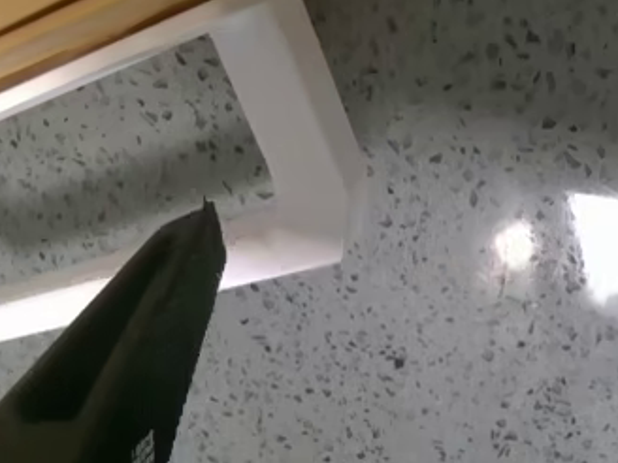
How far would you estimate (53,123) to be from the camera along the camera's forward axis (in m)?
0.194

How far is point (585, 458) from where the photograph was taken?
0.180 meters

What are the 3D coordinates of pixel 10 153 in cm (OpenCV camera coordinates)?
(-9.1, -2.4, 20.5)

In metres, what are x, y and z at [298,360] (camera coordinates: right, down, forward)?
(-0.003, 0.042, 0.201)

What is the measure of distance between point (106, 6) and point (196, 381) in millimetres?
153

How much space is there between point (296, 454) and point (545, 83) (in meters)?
0.153

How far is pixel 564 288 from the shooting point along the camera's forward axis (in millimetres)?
159

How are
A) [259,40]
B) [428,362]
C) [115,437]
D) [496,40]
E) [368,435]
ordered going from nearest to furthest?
[115,437] < [259,40] < [496,40] < [428,362] < [368,435]

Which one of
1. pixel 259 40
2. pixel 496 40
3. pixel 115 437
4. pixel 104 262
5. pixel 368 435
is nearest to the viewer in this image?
pixel 115 437

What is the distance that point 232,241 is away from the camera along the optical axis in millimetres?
139

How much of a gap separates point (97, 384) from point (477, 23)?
11.2 cm

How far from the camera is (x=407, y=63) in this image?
0.150m

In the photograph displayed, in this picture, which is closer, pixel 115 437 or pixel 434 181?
pixel 115 437

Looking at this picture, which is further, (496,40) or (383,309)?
(383,309)

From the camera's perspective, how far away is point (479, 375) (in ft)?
0.592

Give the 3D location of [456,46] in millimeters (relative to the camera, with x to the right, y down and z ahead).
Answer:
(35, -44, 145)

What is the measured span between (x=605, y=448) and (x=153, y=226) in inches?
6.18

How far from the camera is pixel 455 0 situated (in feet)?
0.462

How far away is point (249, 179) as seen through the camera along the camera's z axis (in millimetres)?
180

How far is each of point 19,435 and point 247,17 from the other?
0.250 feet

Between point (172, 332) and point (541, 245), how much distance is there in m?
0.101

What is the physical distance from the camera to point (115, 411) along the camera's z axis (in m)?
0.081

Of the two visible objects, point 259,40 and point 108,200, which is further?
point 108,200
